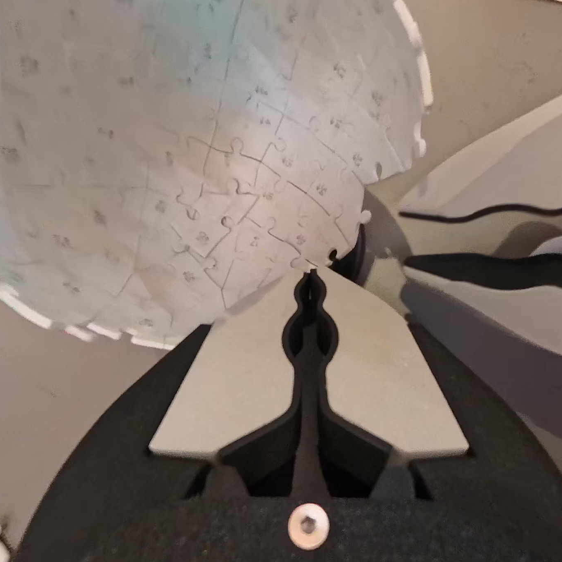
Q: distance from camera to the half-built puzzle ball near <175, 123>? (Unit: cm) Leave out the unit.
A: 11.8
Q: Along the viewing direction, how far away is the grey table near <5, 392>? (Unit: cm) Leave out the unit.
A: 18.9
Q: Check which of point <412, 375> and point <179, 239> is farther from the camera.
A: point <179, 239>
Q: How big is the depth gap between point <426, 119> and point <495, 334>? (Unit: cm) Leave out the unit.
A: 3.7
Q: Which has the larger distance to the camera, point <516, 109> or point <388, 146>?
A: point <516, 109>
Q: Can you tell how far point <334, 306> is from the camera? (Unit: cm) Leave out the unit.
A: 10.1
Q: dist point <334, 306> to the half-built puzzle ball near <175, 123>? (Unit: cm) Leave out the unit.
A: 8.1
